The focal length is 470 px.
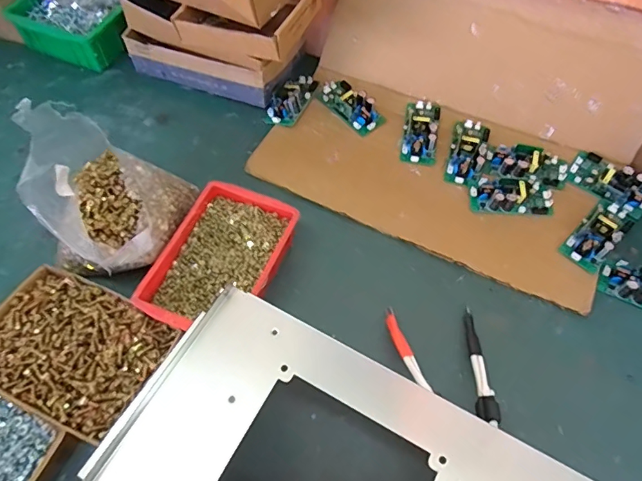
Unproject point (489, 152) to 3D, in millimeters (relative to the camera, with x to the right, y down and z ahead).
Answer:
(257, -135, 712)

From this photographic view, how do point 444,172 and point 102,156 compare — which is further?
point 444,172

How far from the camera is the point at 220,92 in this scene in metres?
0.789

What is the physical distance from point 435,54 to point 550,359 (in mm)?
488

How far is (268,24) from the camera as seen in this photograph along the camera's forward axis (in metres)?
0.619

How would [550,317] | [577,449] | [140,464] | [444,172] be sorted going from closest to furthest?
[140,464] → [577,449] → [550,317] → [444,172]

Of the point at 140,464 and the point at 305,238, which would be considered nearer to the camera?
the point at 140,464

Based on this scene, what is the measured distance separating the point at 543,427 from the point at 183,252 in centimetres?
47.9

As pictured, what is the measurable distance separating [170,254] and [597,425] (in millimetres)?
540

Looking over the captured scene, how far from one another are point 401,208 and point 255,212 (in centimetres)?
21.4

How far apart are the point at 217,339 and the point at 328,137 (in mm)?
428

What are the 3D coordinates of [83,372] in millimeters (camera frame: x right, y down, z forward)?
(-262, 145, 514)

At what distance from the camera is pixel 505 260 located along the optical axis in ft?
2.102

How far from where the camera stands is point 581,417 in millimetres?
538

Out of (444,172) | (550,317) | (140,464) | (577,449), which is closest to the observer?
(140,464)

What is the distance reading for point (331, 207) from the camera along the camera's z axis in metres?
0.674

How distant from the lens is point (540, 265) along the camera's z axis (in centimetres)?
63.4

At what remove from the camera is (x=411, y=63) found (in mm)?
765

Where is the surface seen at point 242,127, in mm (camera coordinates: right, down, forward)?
(-127, -182, 751)

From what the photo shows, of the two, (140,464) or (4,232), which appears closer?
(140,464)

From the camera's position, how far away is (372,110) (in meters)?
0.758

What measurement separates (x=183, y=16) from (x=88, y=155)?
248mm

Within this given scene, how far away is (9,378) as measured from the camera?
509 millimetres
